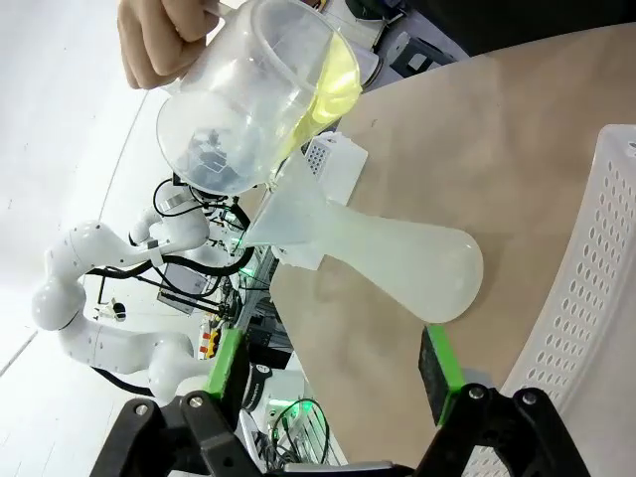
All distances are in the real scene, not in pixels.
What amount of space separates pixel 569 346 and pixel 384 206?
0.412 metres

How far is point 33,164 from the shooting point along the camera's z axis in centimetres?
329.2

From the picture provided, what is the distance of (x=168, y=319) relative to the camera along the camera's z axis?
3129 millimetres

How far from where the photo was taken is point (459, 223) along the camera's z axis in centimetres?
39.8

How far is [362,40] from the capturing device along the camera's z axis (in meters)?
3.317

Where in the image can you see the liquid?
[333, 87]

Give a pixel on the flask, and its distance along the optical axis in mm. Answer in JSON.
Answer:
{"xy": [402, 260], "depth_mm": 314}

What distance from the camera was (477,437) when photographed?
0.077 metres

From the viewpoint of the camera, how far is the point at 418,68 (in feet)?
6.775

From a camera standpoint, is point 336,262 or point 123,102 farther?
point 123,102

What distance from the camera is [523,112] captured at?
1.150ft

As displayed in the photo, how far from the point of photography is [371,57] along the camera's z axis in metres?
3.150

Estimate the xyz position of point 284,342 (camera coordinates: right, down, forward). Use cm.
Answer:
(-22.1, 60.6, 211.3)

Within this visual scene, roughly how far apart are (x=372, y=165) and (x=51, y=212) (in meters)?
4.479

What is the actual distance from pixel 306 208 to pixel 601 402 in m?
0.271

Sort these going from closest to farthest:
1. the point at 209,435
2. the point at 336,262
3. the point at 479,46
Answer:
1. the point at 209,435
2. the point at 479,46
3. the point at 336,262

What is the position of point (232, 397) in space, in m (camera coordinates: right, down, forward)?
(-0.029, 0.051, 0.108)

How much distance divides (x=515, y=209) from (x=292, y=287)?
591 mm

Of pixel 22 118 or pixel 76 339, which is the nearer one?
pixel 76 339
